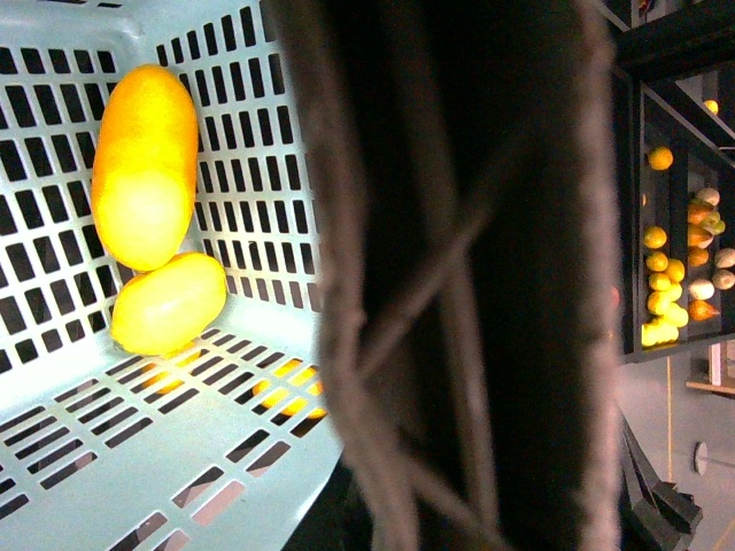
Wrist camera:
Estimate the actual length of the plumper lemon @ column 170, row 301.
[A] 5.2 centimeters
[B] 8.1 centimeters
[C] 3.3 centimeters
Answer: B
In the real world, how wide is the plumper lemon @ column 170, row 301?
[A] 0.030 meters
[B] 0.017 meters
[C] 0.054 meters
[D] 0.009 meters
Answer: C
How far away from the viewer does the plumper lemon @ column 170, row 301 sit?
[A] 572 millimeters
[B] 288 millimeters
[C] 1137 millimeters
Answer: B
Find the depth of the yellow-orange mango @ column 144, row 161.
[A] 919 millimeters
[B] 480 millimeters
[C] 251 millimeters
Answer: C
